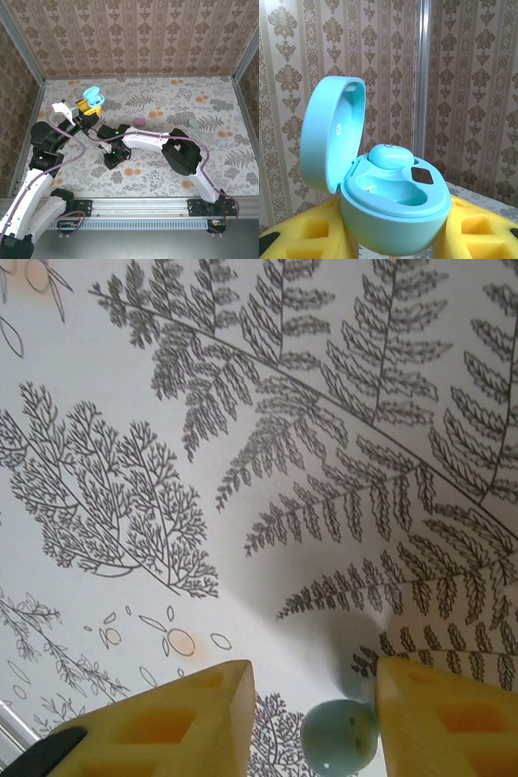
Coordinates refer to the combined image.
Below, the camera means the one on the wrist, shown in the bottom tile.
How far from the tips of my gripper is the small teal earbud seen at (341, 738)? 0.014 meters
